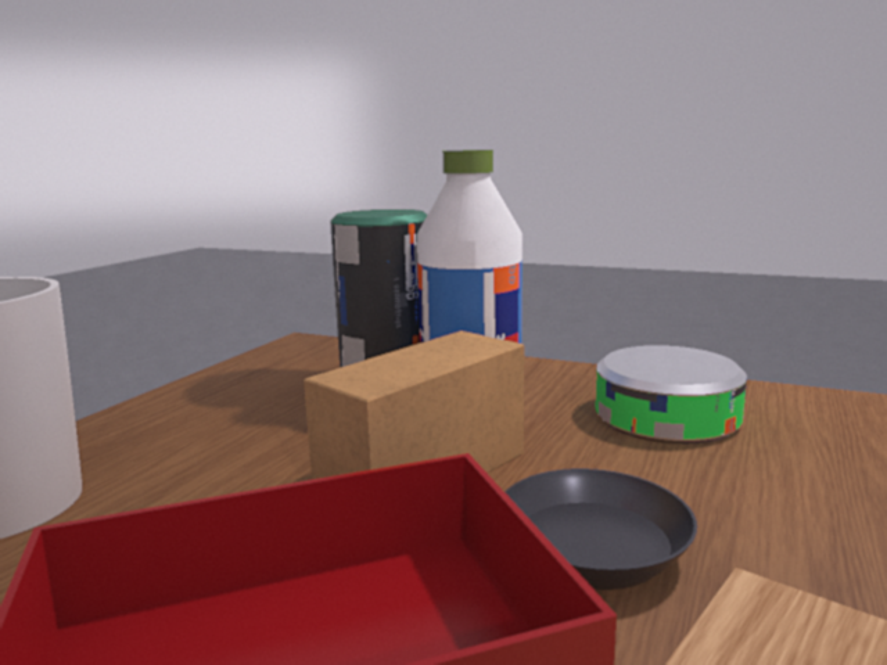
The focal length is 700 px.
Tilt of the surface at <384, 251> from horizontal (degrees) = 90
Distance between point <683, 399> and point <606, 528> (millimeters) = 110
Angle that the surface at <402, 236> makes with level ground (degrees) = 90
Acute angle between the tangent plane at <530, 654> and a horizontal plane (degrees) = 90
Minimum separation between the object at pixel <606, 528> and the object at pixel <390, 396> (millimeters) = 37
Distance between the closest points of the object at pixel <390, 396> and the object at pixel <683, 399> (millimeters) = 61
